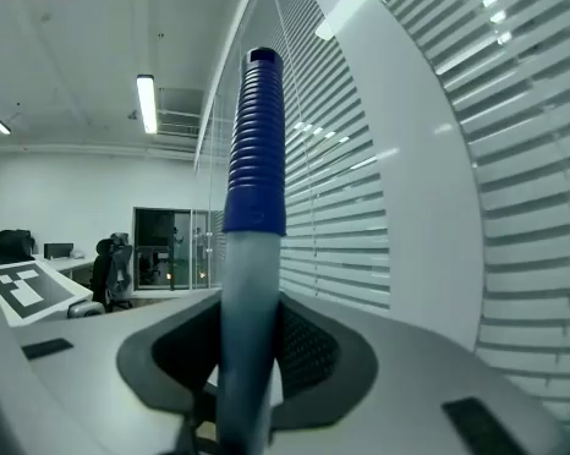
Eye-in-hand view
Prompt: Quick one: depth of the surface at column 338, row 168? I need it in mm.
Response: Close to 256 mm.

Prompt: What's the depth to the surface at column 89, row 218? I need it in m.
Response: Its depth is about 2.317 m.

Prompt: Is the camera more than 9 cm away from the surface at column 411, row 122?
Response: yes

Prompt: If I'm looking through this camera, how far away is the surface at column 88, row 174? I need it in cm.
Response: Looks like 224.5 cm.

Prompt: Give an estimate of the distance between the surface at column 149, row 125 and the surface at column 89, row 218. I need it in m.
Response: Around 2.232 m, point to point.

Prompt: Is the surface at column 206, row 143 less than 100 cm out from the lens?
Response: no

